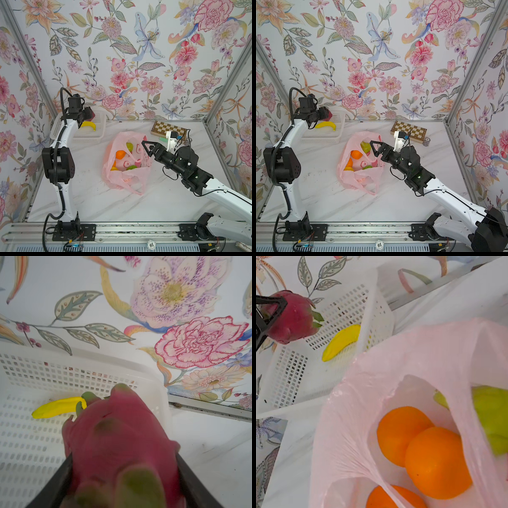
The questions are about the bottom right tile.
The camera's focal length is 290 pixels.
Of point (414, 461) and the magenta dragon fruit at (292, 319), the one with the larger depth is the magenta dragon fruit at (292, 319).
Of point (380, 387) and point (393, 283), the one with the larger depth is point (393, 283).
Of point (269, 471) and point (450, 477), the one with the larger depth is point (269, 471).
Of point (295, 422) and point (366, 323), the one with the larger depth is point (295, 422).
